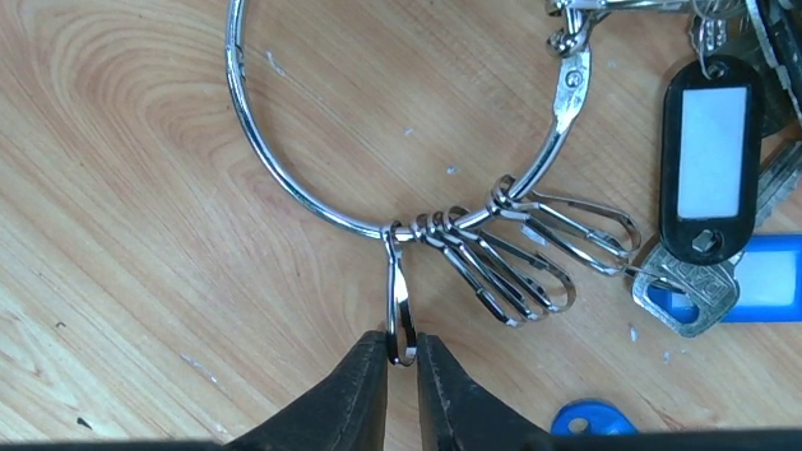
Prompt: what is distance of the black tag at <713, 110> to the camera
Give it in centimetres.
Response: 12.5 centimetres.

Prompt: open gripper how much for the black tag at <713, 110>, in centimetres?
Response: 2.2 centimetres.

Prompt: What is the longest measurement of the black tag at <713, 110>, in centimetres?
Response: 4.9 centimetres.

